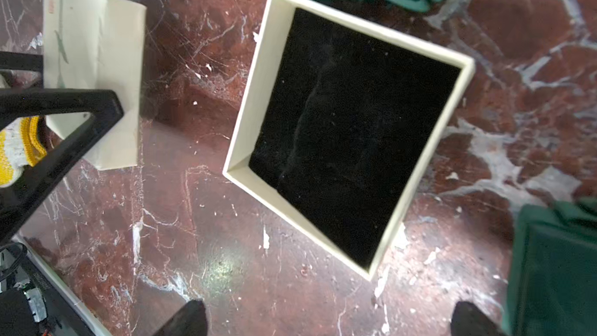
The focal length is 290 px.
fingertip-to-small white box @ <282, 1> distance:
113 mm
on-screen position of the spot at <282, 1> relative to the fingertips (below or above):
above
